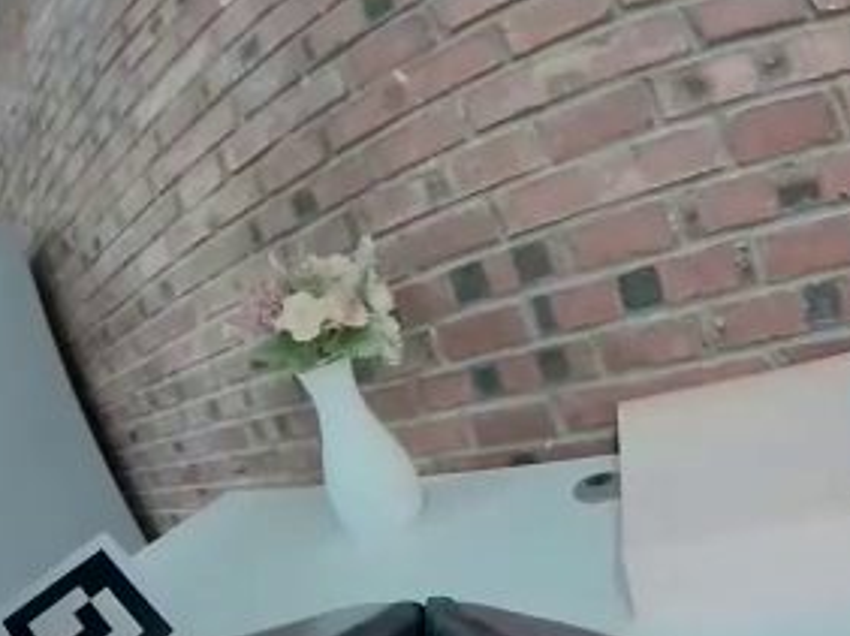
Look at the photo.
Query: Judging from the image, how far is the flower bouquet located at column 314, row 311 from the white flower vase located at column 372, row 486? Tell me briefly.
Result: Around 20.4 centimetres, point to point.
